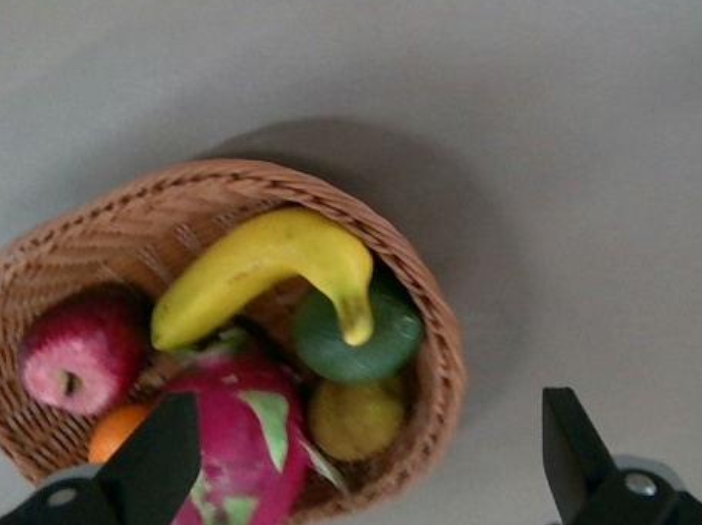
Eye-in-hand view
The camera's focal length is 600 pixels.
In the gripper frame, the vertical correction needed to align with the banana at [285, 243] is 0.9 centimeters up.
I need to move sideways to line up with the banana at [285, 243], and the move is 5.5 centimeters left.
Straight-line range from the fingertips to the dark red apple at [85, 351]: 26.6 centimeters.
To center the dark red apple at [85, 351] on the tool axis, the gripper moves 18.1 centimeters left and 6.2 centimeters down.
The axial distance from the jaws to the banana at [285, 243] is 16.0 centimeters.
